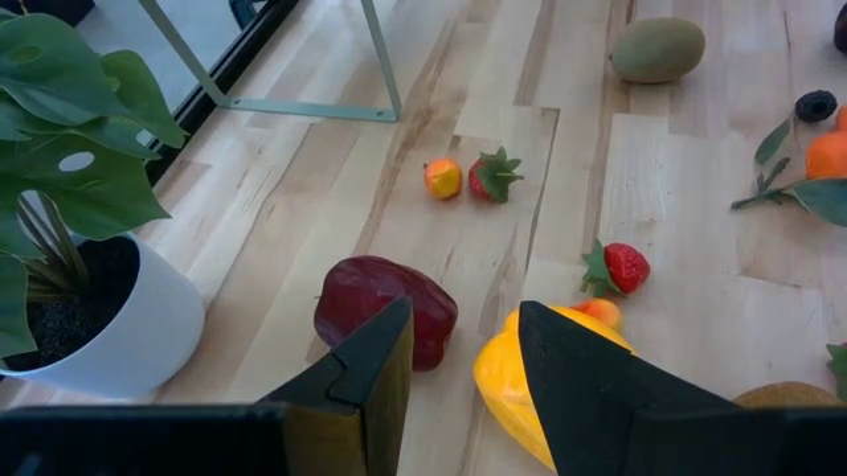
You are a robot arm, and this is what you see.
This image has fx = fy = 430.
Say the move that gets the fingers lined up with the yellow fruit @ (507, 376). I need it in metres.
About 0.028 m right and 0.074 m down.
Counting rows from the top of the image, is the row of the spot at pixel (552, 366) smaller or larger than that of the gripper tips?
The row number is larger for the spot at pixel (552, 366).
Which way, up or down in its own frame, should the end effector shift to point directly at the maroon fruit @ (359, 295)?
It's down in the gripper's frame.
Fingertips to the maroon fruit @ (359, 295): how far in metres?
Around 0.139 m, I'd say.
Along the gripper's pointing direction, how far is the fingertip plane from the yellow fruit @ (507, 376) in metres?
Something like 0.073 m.
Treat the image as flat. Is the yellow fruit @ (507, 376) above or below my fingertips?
In the image, the yellow fruit @ (507, 376) is below the fingertips.
